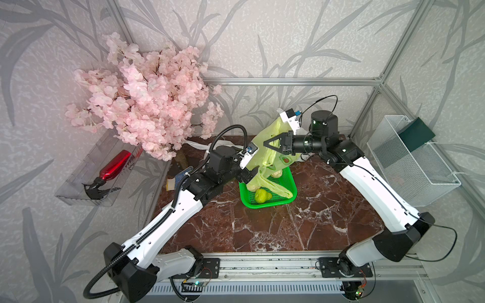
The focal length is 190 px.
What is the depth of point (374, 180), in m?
0.45
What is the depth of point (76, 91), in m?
0.59
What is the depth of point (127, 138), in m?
0.57
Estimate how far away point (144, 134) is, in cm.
61.6
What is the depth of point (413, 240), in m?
0.39
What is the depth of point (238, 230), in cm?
84.7
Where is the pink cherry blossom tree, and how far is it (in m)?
(148, 98), 0.547 m
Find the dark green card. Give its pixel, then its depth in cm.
(417, 133), 74.0 cm
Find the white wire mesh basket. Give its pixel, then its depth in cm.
(421, 173), 61.2 cm
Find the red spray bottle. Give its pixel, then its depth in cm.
(114, 166), 64.0 cm
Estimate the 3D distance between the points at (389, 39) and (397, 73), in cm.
16.2
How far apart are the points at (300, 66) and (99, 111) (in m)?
0.85
